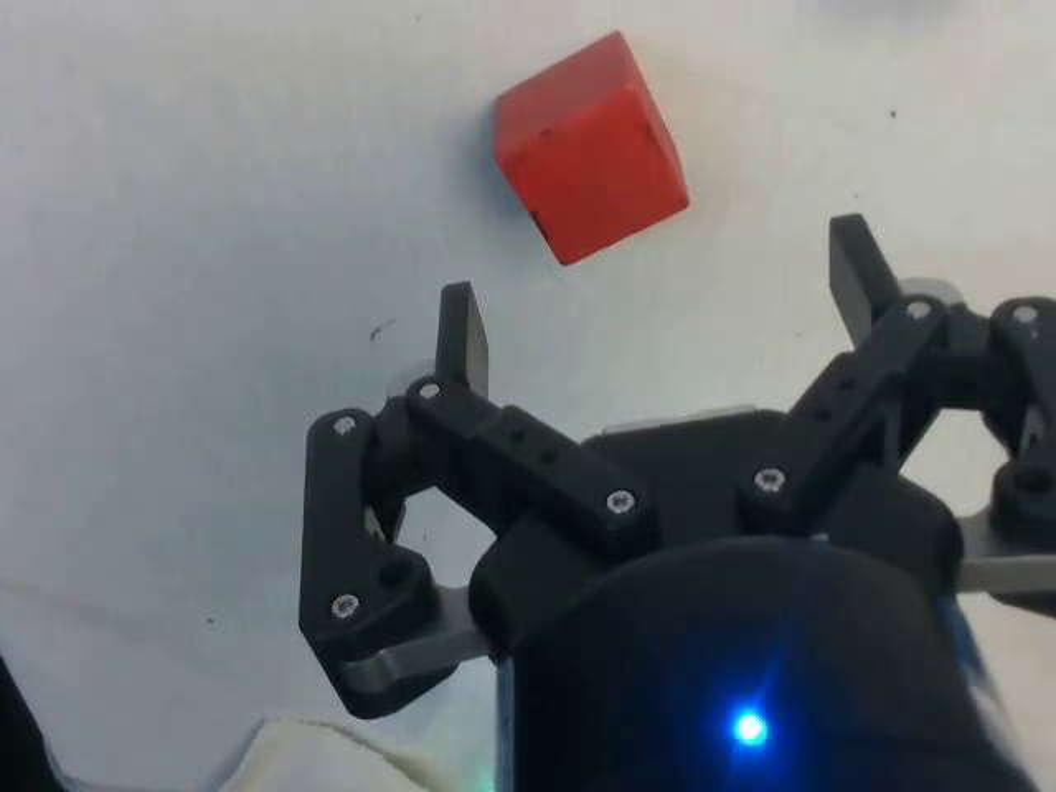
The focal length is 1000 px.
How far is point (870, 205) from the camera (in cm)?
39.2
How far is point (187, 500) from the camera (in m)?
0.49
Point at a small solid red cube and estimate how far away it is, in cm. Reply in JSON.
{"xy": [584, 147], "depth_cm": 31.9}
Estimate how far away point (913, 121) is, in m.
0.37
